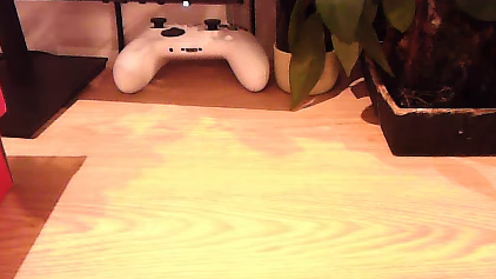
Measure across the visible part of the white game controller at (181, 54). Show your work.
True size ≈ 15.2 cm
Edge pixels: (117, 55), (266, 54)
Apparent size = √((266 - 117)² + (55 - 54)²) = 149 px
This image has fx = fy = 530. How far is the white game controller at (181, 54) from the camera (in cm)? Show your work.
Distance = focal length × true size / apparent size = 530 × 15.2 / 149 = 54.1 cm
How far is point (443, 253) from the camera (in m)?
0.35
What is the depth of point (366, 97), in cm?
54.7
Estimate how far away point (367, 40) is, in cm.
44.1
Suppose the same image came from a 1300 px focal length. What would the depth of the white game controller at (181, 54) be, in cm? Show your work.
Distance = focal length × true size / apparent size = 1300 × 15.2 / 149 = 132.6 cm
